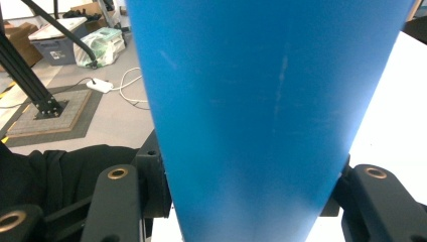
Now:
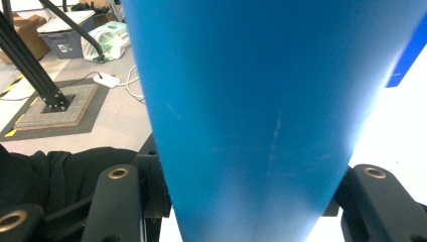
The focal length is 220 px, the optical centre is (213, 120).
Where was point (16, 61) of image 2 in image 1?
[8, 67]
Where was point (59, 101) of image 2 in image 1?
[53, 107]
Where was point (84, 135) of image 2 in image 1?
[78, 140]
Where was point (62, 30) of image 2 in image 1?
[54, 37]
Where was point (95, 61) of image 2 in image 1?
[87, 66]
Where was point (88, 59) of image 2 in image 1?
[80, 66]
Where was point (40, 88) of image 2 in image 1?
[33, 94]
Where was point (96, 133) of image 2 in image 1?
[90, 138]
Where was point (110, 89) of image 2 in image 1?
[103, 94]
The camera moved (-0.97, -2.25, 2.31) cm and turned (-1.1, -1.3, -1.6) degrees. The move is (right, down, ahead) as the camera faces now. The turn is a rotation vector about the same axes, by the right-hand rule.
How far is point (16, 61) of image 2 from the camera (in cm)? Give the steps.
Same point in image 1: (8, 67)
Lens distortion: small
With the camera's turn undone = (8, 67) rotated by (1.1, 1.3, 1.6) degrees = (18, 58)
Disparity in y = 58 - 61 = -3 px, too small to triangulate
Depth ≈ 169.7 cm
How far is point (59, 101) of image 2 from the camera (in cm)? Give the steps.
Same point in image 1: (53, 107)
Lens distortion: small
With the camera's turn undone = (53, 107) rotated by (1.1, 1.3, 1.6) degrees = (61, 99)
Disparity in x = 61 - 59 = 2 px, too small to triangulate
Depth ≈ 206.4 cm
